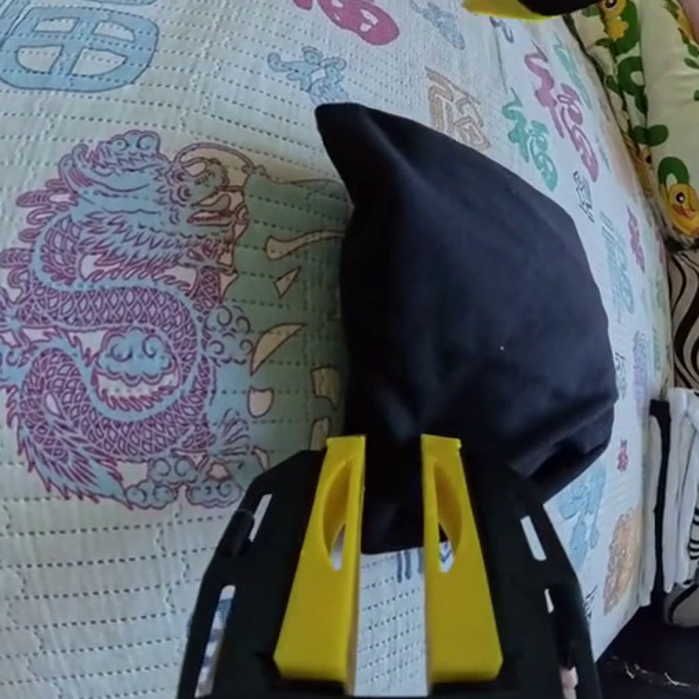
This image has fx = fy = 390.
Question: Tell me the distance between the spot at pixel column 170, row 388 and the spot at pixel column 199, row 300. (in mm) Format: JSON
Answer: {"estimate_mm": 38}

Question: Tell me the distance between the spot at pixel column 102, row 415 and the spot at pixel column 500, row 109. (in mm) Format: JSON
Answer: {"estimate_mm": 392}

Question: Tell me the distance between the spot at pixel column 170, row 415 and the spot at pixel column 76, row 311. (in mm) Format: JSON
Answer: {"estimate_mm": 55}

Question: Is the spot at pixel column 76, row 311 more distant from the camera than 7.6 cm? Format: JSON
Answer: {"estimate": true}

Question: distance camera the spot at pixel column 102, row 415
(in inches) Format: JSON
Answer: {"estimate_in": 5.1}

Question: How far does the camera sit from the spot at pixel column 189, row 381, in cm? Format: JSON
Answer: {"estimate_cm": 15.0}

